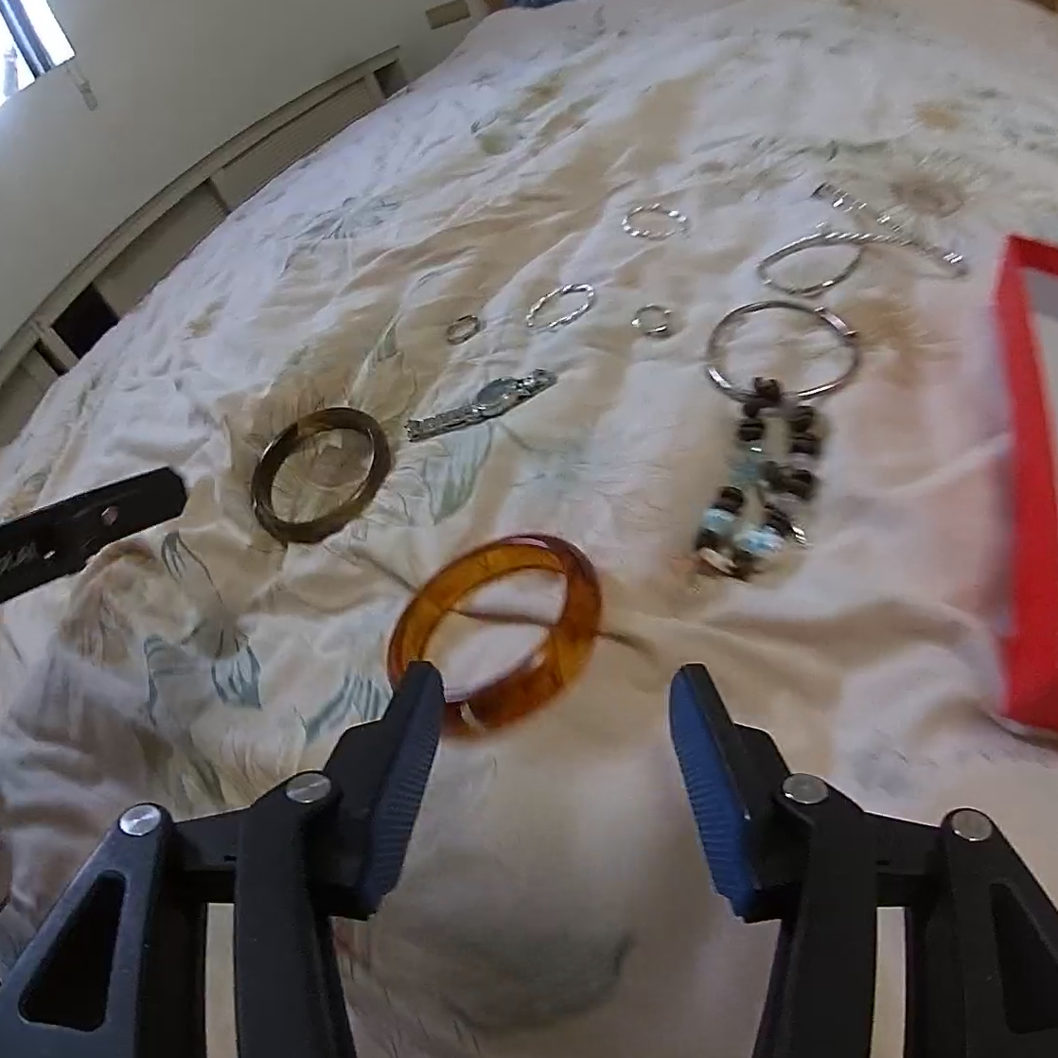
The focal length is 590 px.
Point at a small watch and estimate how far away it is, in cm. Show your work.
Position in the image: (481, 405)
Endpoints: (409, 440), (551, 372)
Size in pixels = sqrt((551 - 409)**2 + (440 - 372)**2) = 157 px
True size ~ 7.5 cm
Depth = focal length * true size / size in pixels = 590 * 7.5 / 157 = 28.2 cm
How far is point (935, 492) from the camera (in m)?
0.174
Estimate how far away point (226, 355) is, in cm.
36.9
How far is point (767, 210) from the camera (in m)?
0.300
